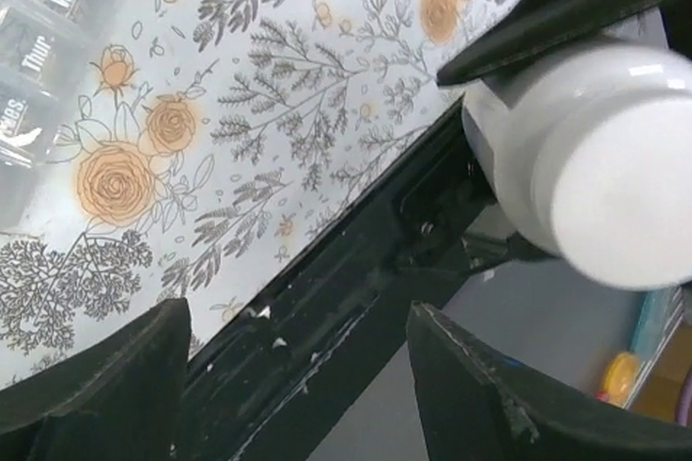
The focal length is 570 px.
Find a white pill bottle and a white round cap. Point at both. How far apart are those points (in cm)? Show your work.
White pill bottle: pixel (615, 157), depth ≈ 10.4 cm
White round cap: pixel (652, 181), depth ≈ 10.4 cm
Gap across the image ≈ 0.8 cm
Depth gap = 10.4 - 10.4 = 0.0 cm
Distance = √(gap across the image² + depth gap²) = √(0.8² + 0.0²) = 0.8 cm
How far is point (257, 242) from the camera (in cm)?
34.2
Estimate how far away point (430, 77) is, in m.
0.41
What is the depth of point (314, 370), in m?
0.39
